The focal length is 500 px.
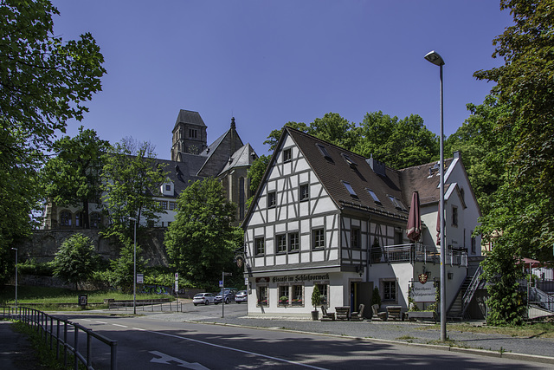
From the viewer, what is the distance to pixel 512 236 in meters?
19.3

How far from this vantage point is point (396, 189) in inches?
1460

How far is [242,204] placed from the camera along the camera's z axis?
76750mm

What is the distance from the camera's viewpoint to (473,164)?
48.4 meters

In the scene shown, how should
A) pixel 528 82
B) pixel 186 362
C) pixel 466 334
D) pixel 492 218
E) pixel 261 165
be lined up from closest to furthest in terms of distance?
1. pixel 186 362
2. pixel 528 82
3. pixel 466 334
4. pixel 492 218
5. pixel 261 165

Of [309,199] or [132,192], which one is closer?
[309,199]

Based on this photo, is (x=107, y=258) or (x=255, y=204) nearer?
(x=255, y=204)

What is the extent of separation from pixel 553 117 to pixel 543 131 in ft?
1.59

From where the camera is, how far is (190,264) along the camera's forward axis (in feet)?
174

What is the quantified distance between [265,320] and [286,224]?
5863mm

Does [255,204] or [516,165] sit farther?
[255,204]

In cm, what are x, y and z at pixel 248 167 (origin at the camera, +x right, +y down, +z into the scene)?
(-450, -269, 7762)

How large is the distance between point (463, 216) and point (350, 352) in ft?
84.6

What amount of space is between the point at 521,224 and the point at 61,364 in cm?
1548

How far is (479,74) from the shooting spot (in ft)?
59.2

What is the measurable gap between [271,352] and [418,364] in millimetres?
3718

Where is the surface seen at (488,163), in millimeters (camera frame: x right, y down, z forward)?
(9081, -928, 21453)

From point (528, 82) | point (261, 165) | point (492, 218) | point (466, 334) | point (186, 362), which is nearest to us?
point (186, 362)

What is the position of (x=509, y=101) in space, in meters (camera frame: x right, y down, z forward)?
(8.07, -2.89, 17.36)

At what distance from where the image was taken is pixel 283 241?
30938 mm

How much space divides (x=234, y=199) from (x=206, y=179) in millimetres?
18117

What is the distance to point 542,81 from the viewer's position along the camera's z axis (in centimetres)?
1371

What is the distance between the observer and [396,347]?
13.7 meters
